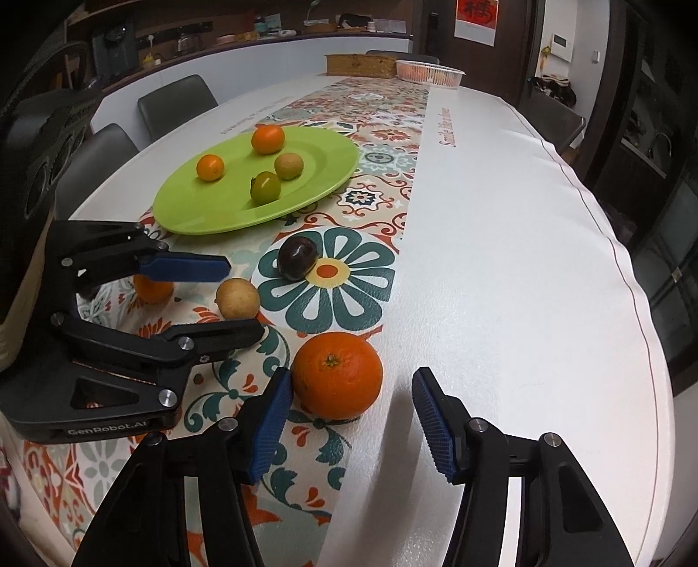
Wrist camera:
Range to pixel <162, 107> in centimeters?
67.0 centimeters

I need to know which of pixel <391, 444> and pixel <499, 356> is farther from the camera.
pixel <499, 356>

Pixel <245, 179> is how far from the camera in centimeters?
24.8 centimeters

